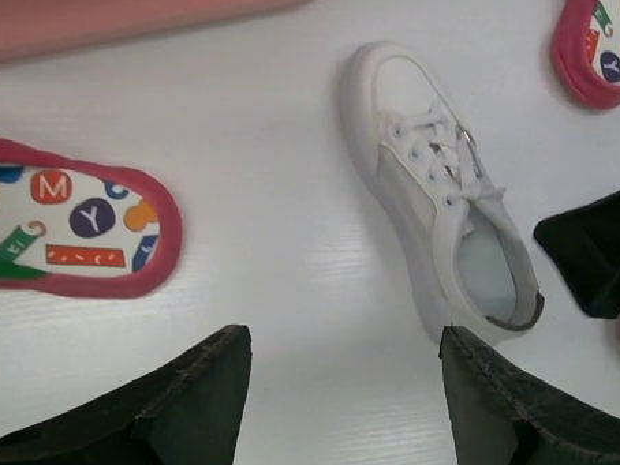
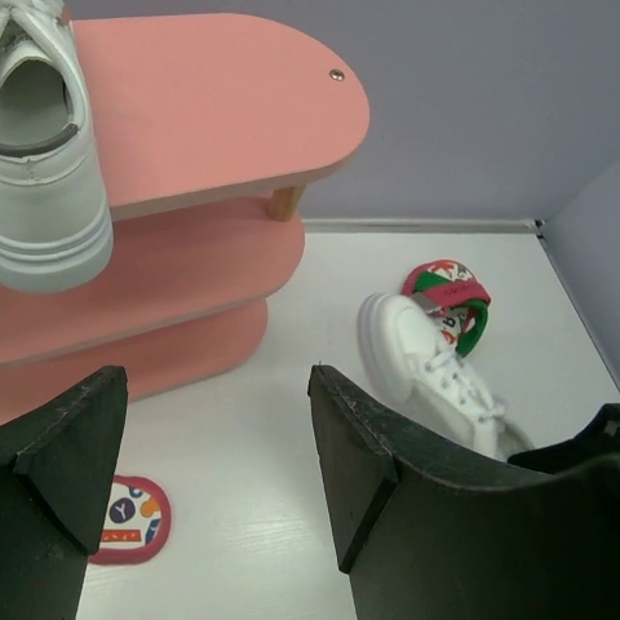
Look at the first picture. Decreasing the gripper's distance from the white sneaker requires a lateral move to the right.
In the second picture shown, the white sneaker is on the left.
